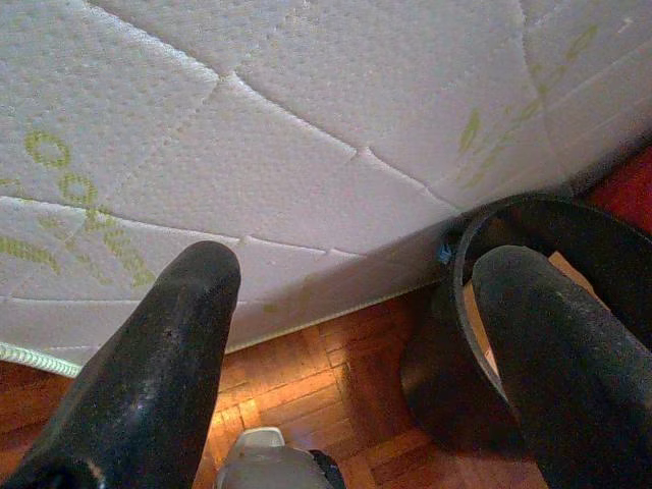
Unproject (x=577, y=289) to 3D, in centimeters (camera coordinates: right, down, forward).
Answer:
(4.7, 0.8, 7.7)

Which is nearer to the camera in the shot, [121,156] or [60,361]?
[121,156]

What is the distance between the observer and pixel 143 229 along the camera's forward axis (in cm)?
24.4

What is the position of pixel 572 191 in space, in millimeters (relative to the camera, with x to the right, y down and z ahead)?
(304, -68, 508)

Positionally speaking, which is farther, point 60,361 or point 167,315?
point 60,361

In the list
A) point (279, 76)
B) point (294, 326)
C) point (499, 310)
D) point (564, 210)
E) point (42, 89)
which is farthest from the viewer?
point (294, 326)

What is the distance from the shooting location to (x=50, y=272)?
0.250 meters

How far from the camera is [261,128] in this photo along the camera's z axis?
204mm

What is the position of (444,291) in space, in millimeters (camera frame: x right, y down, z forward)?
(118, 46, 415)

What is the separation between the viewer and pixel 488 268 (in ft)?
0.320

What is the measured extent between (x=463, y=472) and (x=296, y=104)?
0.601m

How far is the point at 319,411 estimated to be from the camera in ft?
1.980

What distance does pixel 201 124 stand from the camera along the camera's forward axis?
0.187 meters

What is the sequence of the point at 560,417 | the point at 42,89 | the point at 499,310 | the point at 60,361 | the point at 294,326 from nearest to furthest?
1. the point at 560,417
2. the point at 499,310
3. the point at 42,89
4. the point at 60,361
5. the point at 294,326

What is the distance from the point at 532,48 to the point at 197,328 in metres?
0.242

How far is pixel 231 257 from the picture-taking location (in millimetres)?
98

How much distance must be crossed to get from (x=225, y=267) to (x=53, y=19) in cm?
10.6

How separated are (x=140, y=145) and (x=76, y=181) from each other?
3.7 cm

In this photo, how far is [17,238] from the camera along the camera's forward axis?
0.213 meters

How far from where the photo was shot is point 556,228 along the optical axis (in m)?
0.495

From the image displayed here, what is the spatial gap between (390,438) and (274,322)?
24.7cm

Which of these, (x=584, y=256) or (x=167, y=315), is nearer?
(x=167, y=315)

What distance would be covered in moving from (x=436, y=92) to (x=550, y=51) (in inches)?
2.94
